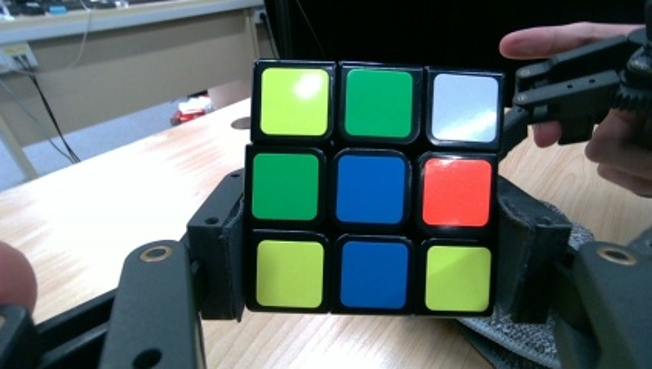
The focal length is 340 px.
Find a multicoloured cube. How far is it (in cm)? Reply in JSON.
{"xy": [372, 165], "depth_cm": 8.2}
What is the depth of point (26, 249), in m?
0.282
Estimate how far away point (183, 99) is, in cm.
229.6
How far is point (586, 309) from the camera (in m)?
0.057
